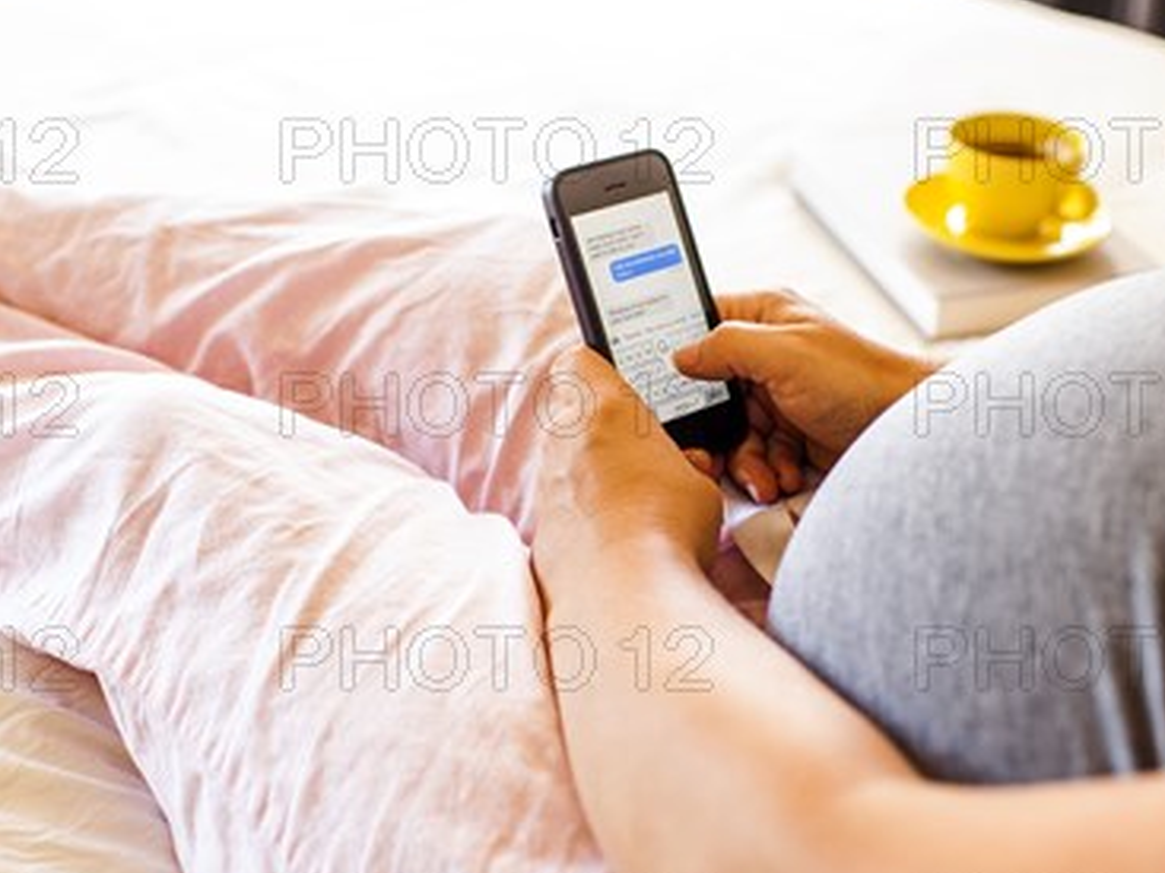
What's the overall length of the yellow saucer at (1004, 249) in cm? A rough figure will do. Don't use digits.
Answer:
eleven centimetres
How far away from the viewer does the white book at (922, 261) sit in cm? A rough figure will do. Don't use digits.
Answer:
one hundred thirty-five centimetres
